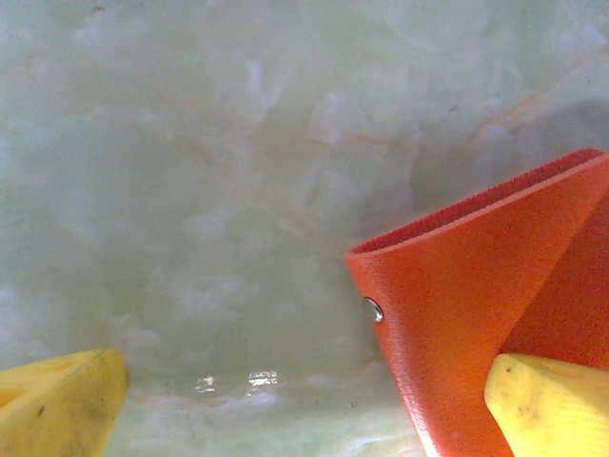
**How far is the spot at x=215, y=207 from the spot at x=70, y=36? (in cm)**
approx. 5 cm

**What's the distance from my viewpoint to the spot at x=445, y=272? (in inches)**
approx. 3 in

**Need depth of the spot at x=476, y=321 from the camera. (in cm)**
approx. 9 cm

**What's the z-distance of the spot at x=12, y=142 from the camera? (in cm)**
approx. 8 cm

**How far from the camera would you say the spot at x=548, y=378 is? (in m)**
approx. 0.07 m

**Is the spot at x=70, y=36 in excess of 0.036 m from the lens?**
yes

